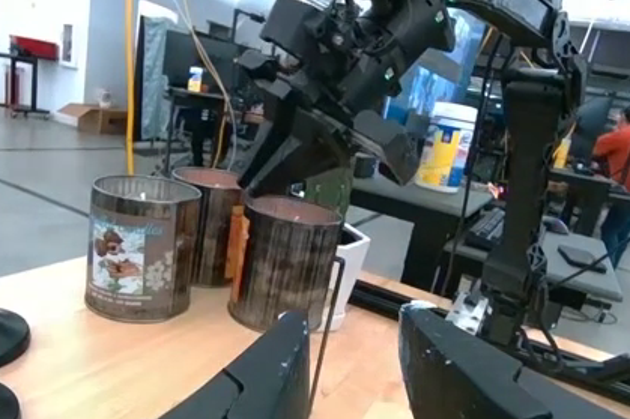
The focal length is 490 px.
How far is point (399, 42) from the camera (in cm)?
36.3
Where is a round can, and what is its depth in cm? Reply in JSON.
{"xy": [143, 218], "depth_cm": 31.6}
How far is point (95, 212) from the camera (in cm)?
32.3
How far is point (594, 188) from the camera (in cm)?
328.1
